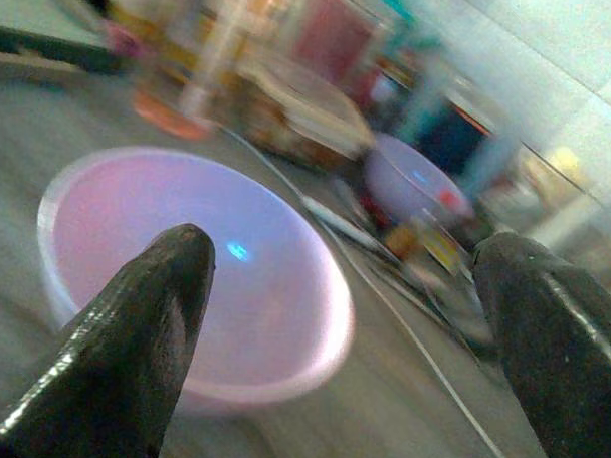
Prompt: Which one's further back, point (564, 308) or point (207, 123)?
Response: point (207, 123)

Prompt: Which one's further back, point (572, 372) or point (59, 132)?
Response: point (59, 132)

Prompt: Which one's further back, point (563, 229) or point (5, 8)?
Response: point (563, 229)

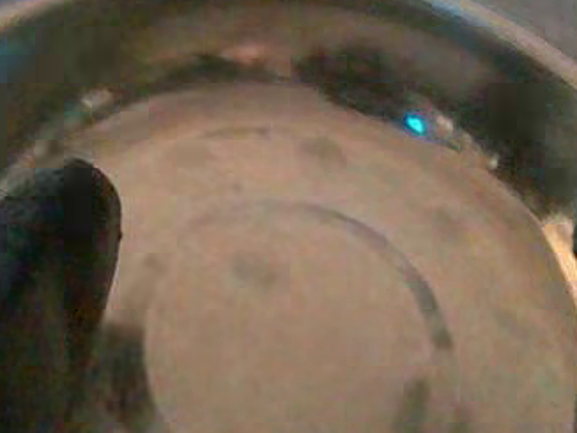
Prompt: Which one's further back, the shallow steel dish located at (253, 326) or point (384, 167)?
Response: point (384, 167)

Prompt: Which one's further back, point (429, 52) or point (7, 122)?
Response: point (429, 52)

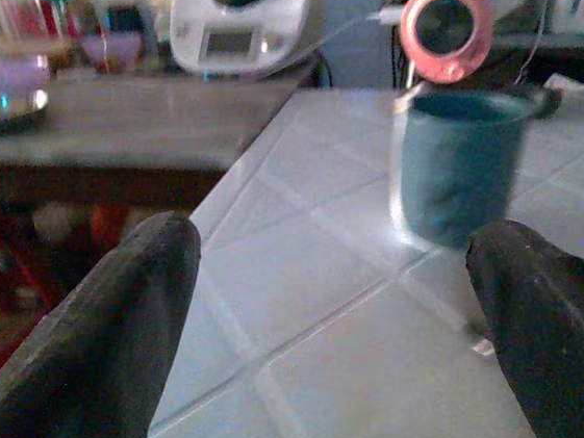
Prompt: Which one's further back, the blue cup located at (457, 166) or the white table located at (311, 385)?
Response: blue cup

Prompt: Which one's further back, point (131, 341) or point (431, 123)?
Response: point (431, 123)

